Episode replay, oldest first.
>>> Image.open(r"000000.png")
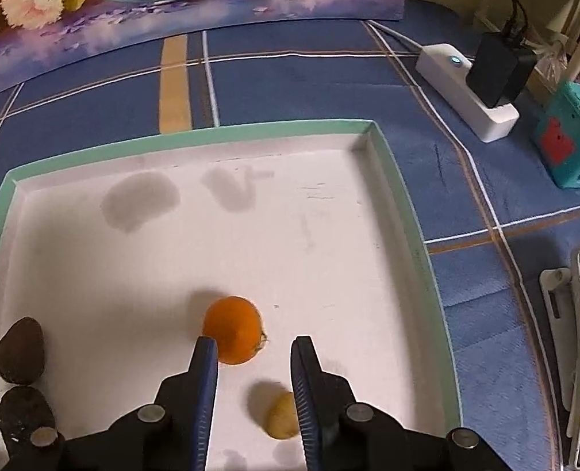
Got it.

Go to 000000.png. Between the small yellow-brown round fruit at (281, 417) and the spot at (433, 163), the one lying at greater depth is the spot at (433, 163).
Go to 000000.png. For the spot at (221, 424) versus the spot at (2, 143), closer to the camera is the spot at (221, 424).
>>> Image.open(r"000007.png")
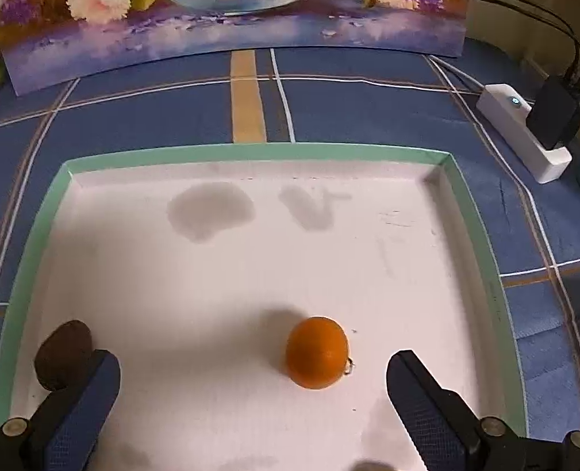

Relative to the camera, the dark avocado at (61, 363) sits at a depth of 0.14 metres.
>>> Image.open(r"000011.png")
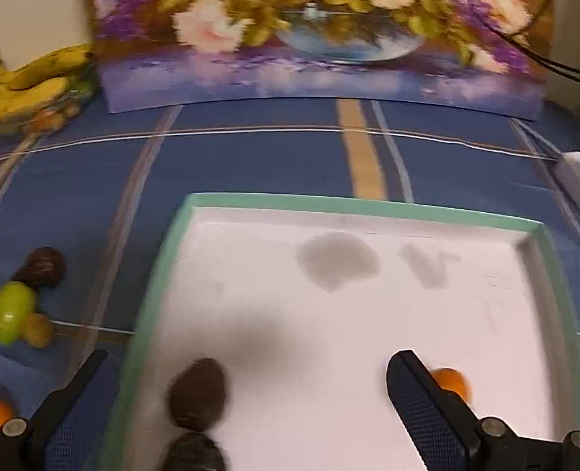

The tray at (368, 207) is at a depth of 0.25 metres.
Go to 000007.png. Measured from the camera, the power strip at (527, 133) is 0.27 metres away.
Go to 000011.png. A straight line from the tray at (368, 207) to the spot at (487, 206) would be 0.12 metres long.
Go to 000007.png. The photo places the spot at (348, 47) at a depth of 0.37 metres.
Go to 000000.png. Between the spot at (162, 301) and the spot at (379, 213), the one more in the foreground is the spot at (162, 301).
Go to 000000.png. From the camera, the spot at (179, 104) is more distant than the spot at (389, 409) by 0.09 metres.
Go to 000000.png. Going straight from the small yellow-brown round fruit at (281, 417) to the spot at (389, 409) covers 0.06 metres.
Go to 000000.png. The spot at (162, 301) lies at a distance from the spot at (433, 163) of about 0.22 metres.
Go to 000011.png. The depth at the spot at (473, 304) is 0.22 metres.
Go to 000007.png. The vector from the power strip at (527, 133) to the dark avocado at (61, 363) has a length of 0.40 metres.
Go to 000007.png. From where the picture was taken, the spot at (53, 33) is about 0.29 metres away.
